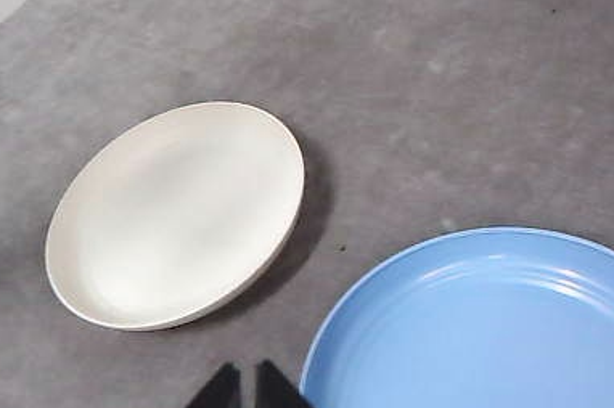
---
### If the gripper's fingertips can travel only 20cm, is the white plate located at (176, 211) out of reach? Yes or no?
Yes

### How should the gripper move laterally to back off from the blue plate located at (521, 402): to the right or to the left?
Left

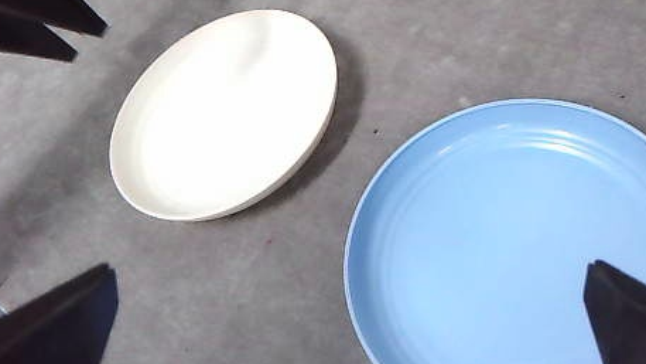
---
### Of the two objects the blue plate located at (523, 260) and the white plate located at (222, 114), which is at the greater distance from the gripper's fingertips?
The white plate

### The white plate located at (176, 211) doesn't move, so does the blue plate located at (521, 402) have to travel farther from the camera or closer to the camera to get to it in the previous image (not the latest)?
Farther

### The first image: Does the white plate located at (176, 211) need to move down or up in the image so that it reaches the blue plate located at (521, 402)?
Down

